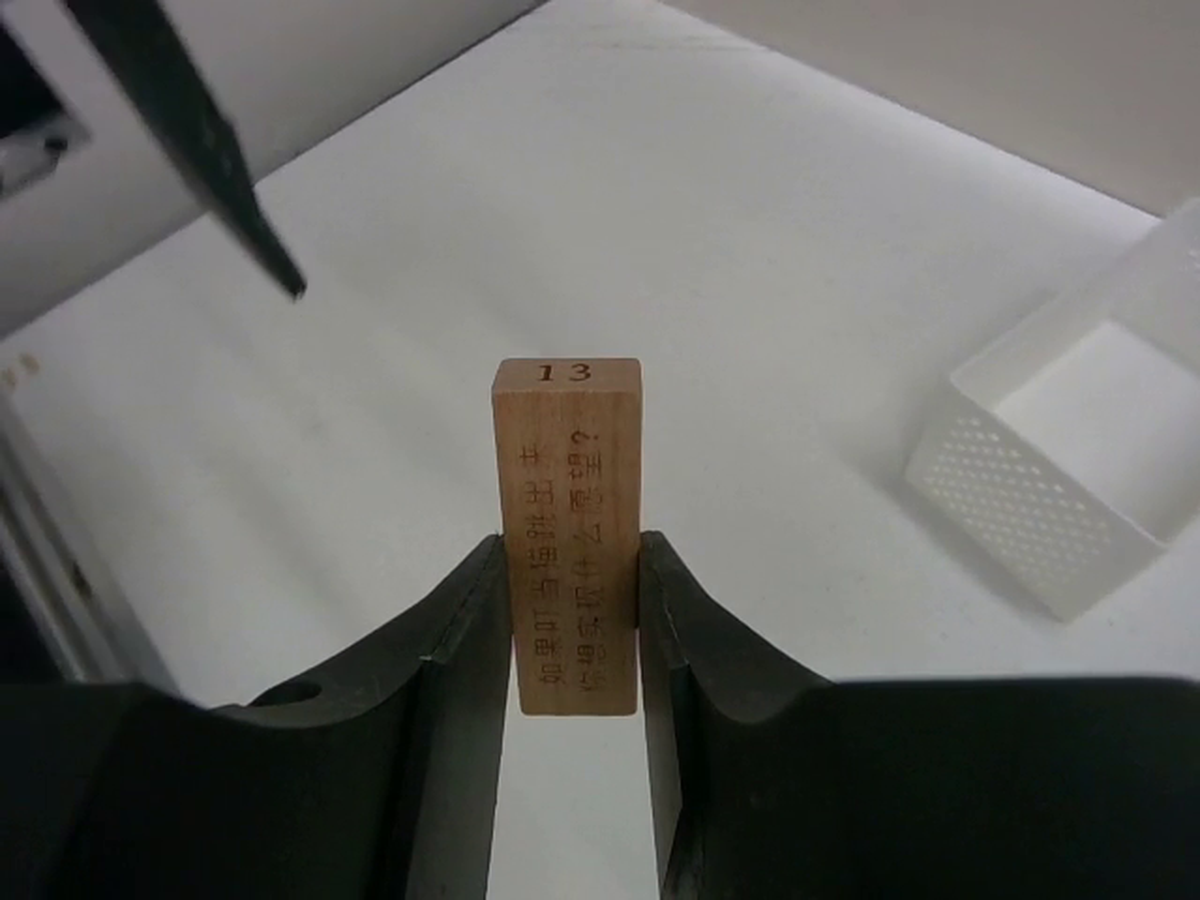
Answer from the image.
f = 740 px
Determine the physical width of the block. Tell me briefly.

Maybe 0.9 inches.

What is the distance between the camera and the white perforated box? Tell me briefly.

17.5 inches.

